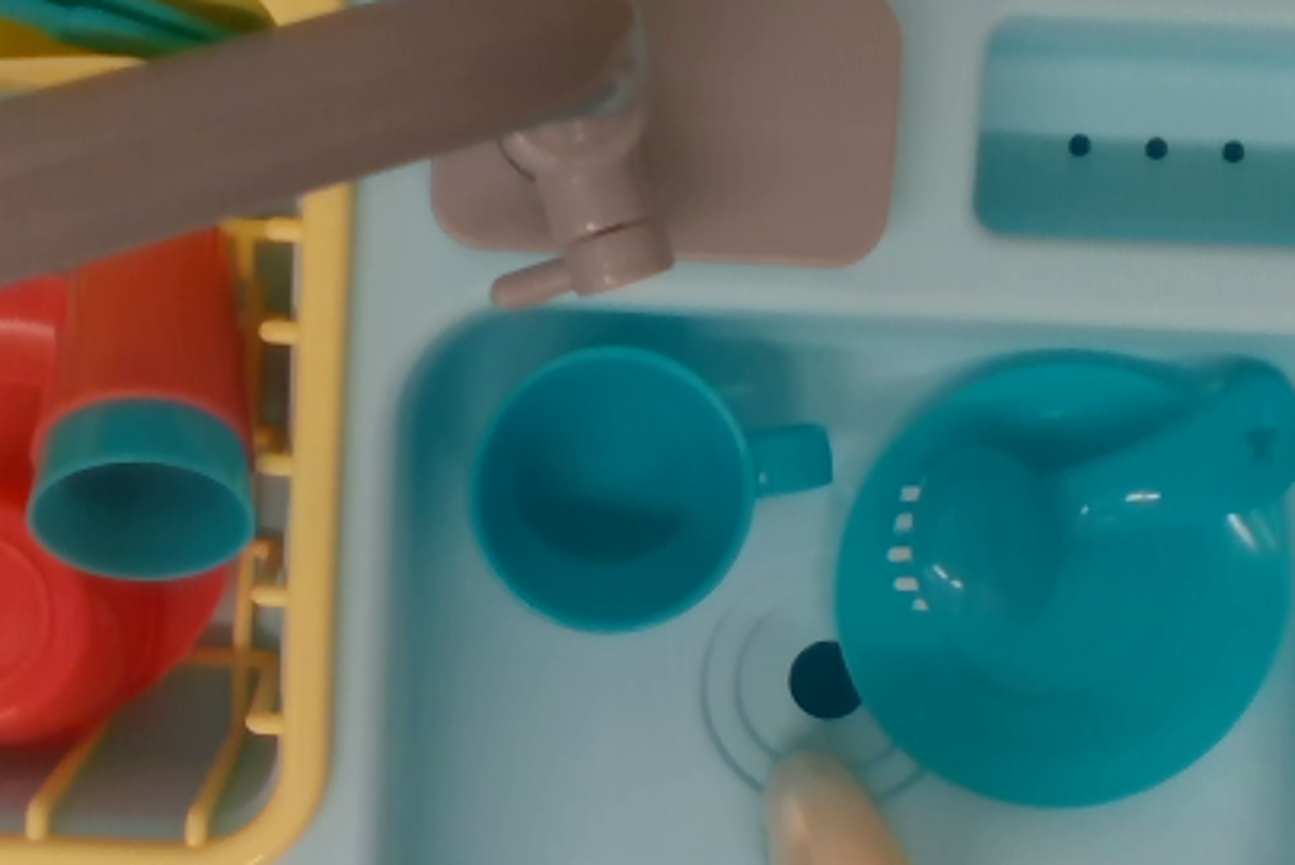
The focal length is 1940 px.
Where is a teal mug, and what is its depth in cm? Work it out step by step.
Position in the image: (620, 480)
Edges: (579, 628), (694, 375)
Size in pixels = √((694 − 579)² + (628 − 375)²) = 278 px
Actual size ≈ 5.7 cm
Depth = focal length × actual size ÷ size in pixels = 1940 × 5.7 ÷ 278 = 39.8 cm
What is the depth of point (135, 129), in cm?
20.4
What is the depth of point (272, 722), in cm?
37.1
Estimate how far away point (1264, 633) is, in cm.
42.8
